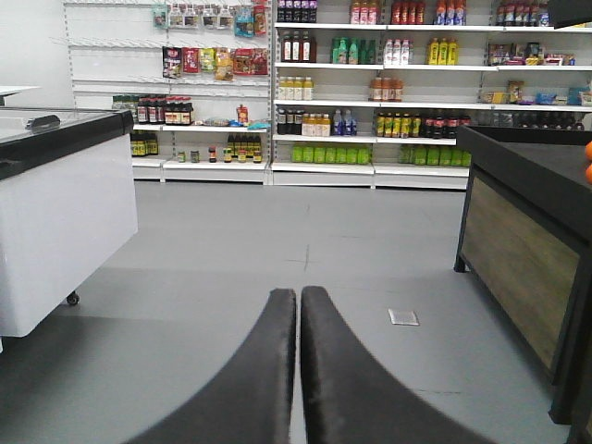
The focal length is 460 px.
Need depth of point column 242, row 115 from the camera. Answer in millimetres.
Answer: About 4100 mm.
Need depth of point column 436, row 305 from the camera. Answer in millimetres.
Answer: About 2052 mm.
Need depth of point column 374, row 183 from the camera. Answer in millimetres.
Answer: About 3876 mm.
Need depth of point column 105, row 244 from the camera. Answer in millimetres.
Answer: About 1658 mm.
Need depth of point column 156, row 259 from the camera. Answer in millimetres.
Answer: About 2458 mm.
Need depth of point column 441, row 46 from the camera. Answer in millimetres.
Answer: About 3693 mm.
